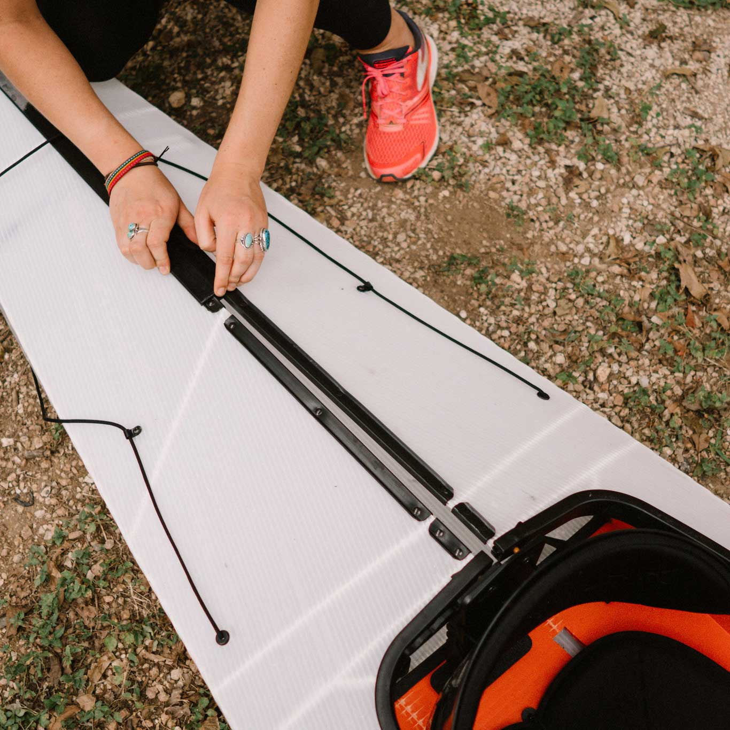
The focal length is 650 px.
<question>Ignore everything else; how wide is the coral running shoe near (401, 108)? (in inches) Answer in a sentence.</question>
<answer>From the image, the width of the coral running shoe near (401, 108) is estimated at 4 in.</answer>
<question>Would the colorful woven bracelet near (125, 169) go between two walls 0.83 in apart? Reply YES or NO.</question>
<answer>YES</answer>
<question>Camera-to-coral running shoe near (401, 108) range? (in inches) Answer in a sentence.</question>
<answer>Measured from the camera, the coral running shoe near (401, 108) is 37 in away.</answer>
